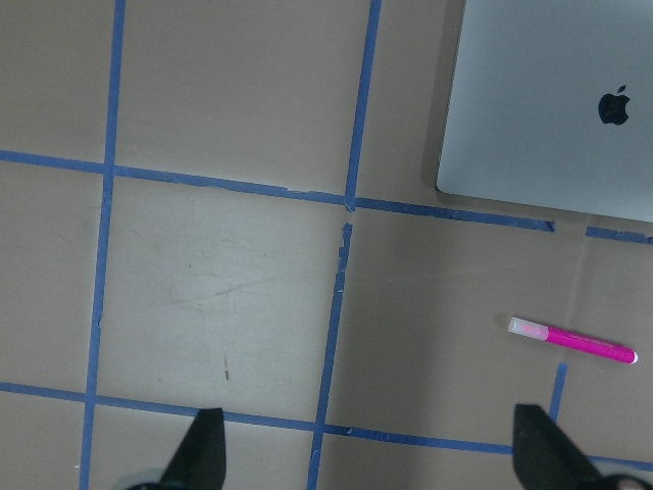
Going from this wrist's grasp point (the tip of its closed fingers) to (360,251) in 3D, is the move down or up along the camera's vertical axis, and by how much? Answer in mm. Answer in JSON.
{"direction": "up", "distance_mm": 53}

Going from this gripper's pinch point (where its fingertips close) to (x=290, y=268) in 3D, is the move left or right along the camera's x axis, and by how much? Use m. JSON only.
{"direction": "left", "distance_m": 0.052}

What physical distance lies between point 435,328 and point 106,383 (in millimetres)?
348

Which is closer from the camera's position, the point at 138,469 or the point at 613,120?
the point at 613,120

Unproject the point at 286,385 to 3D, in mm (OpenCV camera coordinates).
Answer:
(-45, 145, 495)

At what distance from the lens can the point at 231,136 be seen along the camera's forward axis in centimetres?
46.5

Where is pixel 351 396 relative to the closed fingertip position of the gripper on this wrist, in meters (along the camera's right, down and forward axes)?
(0.011, 0.099, 0.336)

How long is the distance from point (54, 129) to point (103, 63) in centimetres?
8.1

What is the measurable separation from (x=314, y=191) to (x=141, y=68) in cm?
20.5

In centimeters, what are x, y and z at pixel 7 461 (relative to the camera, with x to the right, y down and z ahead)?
(-34.7, 23.2, 50.7)

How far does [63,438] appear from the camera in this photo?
50.3 centimetres

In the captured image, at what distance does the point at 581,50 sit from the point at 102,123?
0.464 metres

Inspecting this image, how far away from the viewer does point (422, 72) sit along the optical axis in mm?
456

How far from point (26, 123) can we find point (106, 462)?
14.22 inches

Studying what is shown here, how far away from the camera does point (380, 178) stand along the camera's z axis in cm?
46.9

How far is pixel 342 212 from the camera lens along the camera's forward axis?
47.3cm

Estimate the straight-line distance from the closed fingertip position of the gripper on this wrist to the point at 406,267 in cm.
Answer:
32.8

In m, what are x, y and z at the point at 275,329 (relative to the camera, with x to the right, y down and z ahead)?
(-0.055, 0.085, 0.488)

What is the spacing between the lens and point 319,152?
0.466m

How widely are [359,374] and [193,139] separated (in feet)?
0.955

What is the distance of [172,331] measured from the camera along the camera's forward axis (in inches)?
19.25

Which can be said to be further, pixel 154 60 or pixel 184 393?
pixel 184 393

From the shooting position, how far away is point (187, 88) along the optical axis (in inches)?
18.09

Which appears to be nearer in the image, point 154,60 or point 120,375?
point 154,60

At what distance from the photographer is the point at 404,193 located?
1.543 feet
